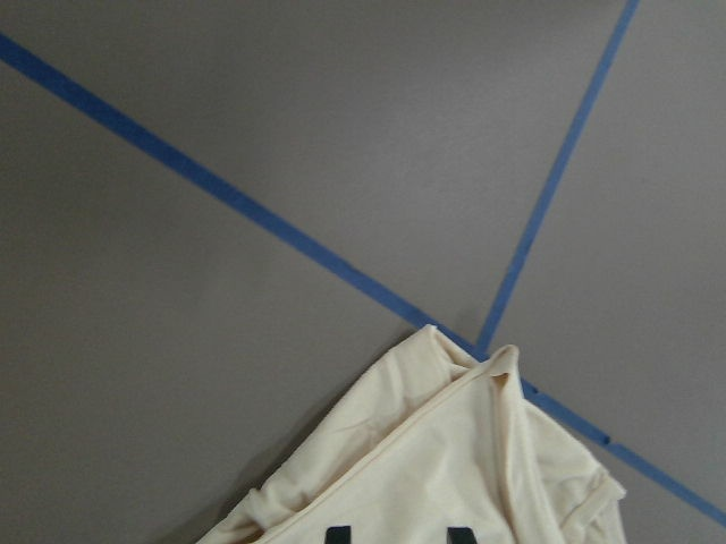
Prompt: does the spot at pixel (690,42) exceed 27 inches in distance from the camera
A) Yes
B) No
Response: B)

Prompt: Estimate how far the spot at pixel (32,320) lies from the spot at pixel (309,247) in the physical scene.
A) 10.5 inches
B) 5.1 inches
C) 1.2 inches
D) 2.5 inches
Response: B)

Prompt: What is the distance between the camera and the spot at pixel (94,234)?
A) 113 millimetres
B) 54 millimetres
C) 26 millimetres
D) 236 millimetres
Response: D)

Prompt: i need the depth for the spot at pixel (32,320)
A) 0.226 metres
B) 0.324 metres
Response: A)

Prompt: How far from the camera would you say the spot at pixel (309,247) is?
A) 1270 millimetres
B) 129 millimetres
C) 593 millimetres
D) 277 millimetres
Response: D)

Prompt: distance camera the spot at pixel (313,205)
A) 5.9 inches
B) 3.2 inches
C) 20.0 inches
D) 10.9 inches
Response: D)

